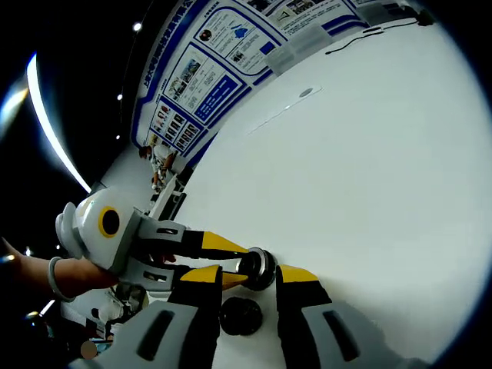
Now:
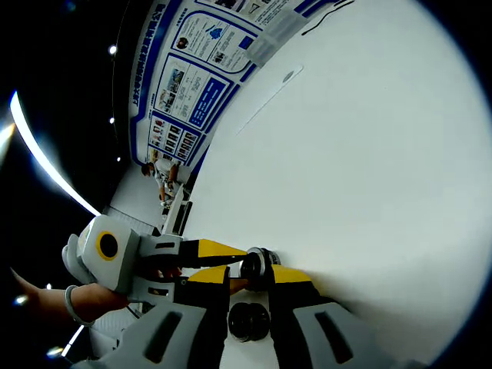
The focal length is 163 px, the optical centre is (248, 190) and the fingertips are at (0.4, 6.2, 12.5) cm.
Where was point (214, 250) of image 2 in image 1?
[217, 244]
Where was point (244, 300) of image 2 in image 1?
[238, 295]
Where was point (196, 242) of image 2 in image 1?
[201, 233]
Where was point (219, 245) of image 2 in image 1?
[223, 240]
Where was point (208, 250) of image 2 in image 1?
[212, 243]
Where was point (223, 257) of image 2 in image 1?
[225, 251]
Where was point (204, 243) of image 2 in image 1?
[208, 235]
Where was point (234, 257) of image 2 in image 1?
[236, 253]
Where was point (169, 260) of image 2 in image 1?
[168, 246]
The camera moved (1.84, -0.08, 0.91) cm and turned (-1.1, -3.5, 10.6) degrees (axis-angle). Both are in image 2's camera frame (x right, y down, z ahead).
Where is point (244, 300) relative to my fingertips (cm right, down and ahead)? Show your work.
In image 1: (238, 295)
Lens distortion: too large to triangulate
Estimated depth: about 15.3 cm
Right of the camera: about -0.5 cm
Down from the camera: about 12.5 cm
From the fingertips = (right, down, depth) - fingertips = (-0.5, 12.5, 15.3) - (0.4, 6.2, 12.5) = (-0.9, 6.3, 2.8) cm
Is that point where the fingertips would close? no
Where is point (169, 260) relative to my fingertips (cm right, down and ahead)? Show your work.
In image 1: (168, 246)
Lens distortion: too large to triangulate
Estimated depth: about 15.3 cm
Right of the camera: about -8.8 cm
Down from the camera: about 7.7 cm
From the fingertips = (right, down, depth) - fingertips = (-8.8, 7.7, 15.3) - (0.4, 6.2, 12.5) = (-9.2, 1.5, 2.8) cm
Is that point where the fingertips would close? no
